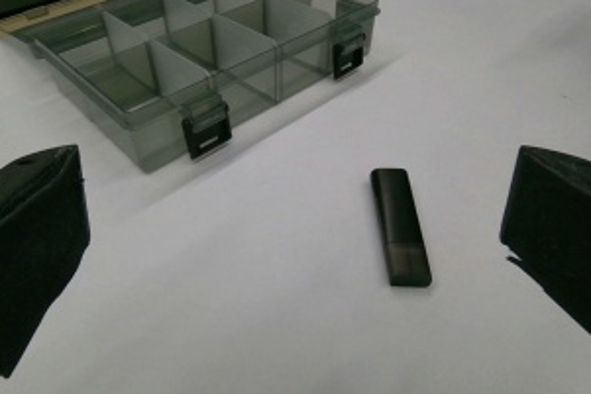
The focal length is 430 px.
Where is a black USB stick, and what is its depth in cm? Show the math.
Pixel: (401, 242)
Edges: (381, 231), (418, 224)
Apparent size = √((418 − 381)² + (231 − 224)²) = 38 px
Actual size ≈ 1.6 cm
Depth = focal length × actual size ÷ apparent size = 430 × 1.6 ÷ 38 = 18.1 cm
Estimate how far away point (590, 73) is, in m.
0.288
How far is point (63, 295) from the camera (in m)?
0.171
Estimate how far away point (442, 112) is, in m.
0.260
